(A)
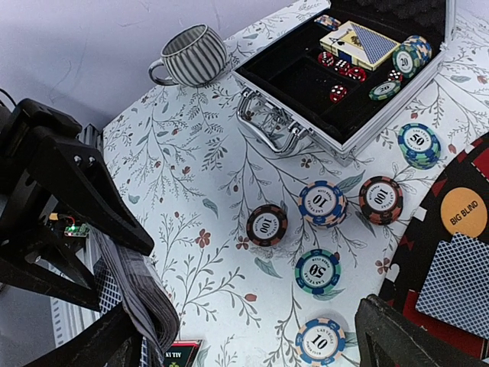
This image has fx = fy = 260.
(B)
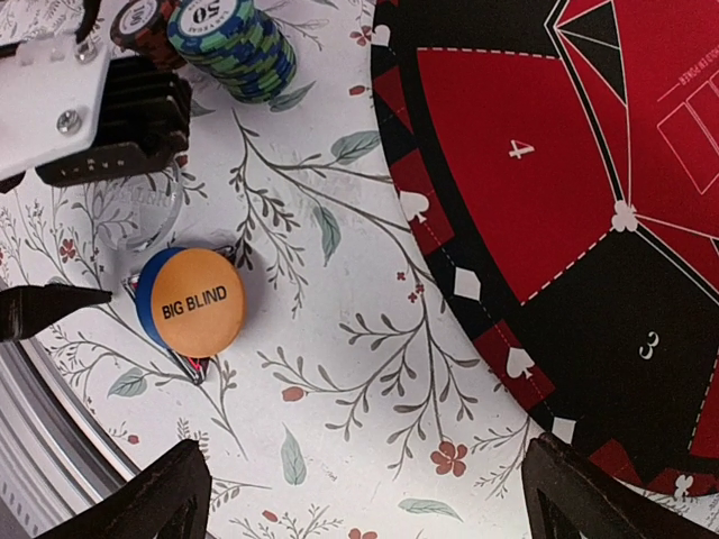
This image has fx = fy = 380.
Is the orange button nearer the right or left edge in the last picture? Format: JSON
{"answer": "left"}
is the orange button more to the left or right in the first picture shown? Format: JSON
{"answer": "right"}
